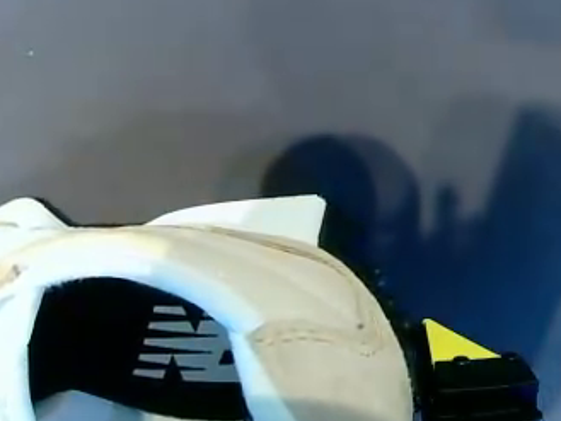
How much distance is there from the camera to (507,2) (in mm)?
146

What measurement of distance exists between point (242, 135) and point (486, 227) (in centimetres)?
12.2

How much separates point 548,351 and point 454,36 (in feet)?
0.60

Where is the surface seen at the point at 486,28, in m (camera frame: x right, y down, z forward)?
(0.102, -0.098, 0.147)

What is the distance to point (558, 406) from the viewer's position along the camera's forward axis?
0.15 meters

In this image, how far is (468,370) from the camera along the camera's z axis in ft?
0.25

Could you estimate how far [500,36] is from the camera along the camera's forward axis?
147 mm

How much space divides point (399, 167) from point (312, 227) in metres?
0.06

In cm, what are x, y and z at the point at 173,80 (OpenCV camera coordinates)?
(-5.5, -5.9, 15.9)

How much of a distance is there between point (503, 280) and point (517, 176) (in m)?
0.05

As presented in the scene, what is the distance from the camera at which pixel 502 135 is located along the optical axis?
0.15m

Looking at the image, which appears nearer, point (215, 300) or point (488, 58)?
point (215, 300)

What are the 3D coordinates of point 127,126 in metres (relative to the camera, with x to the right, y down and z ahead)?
(-0.077, -0.038, 0.161)

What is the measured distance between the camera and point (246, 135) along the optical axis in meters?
0.16

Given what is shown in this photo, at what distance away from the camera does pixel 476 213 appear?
150mm

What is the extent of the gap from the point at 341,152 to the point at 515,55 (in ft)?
0.36

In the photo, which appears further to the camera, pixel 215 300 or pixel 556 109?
pixel 556 109

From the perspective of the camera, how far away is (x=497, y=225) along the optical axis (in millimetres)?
149

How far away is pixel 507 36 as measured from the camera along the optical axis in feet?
0.48
